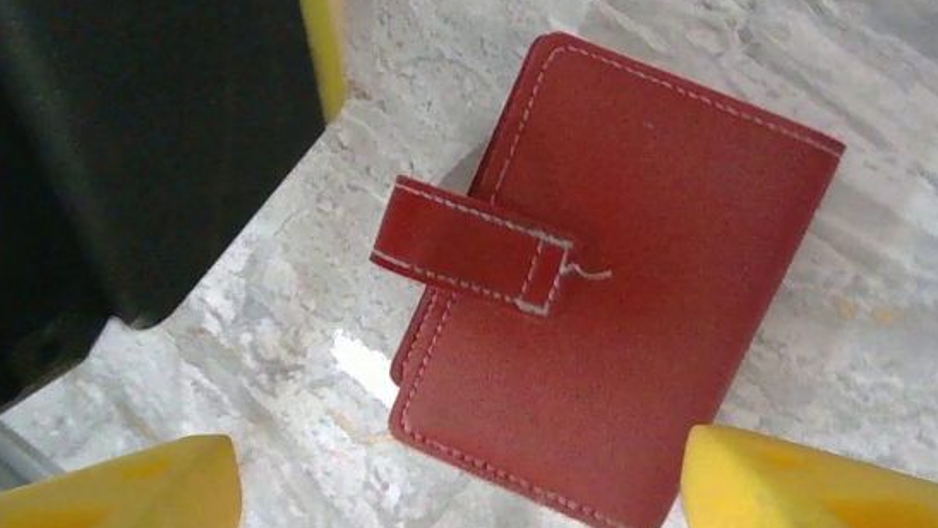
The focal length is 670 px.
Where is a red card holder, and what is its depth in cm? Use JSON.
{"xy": [606, 270], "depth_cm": 15.3}
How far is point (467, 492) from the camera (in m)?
0.190
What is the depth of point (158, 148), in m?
0.074
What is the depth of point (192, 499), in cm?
8.0
